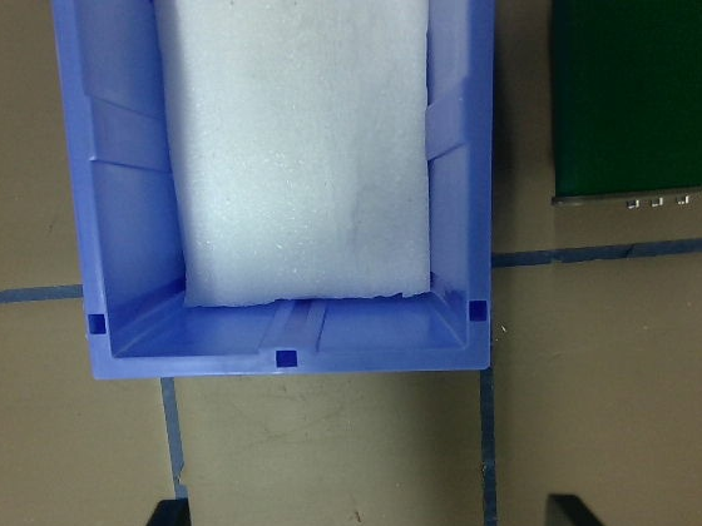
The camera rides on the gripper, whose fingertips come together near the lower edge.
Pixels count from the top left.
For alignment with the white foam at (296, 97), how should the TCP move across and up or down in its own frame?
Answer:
1.1 inches left and 6.4 inches up.
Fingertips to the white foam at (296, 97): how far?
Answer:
Approximately 11.1 inches.
